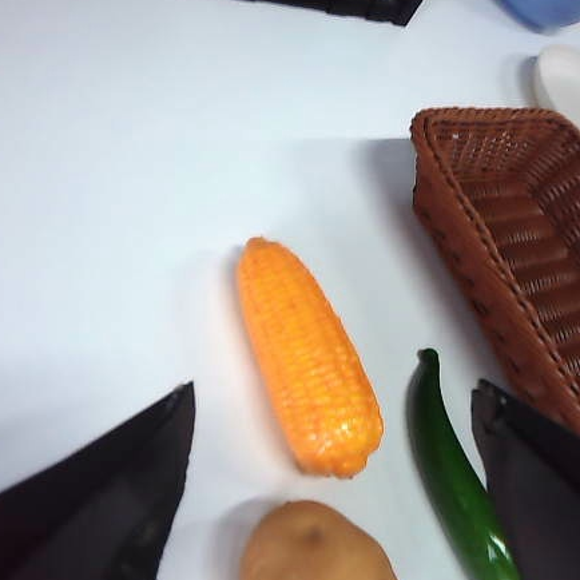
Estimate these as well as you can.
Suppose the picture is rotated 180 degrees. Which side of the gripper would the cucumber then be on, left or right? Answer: Left
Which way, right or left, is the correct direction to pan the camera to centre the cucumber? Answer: Right
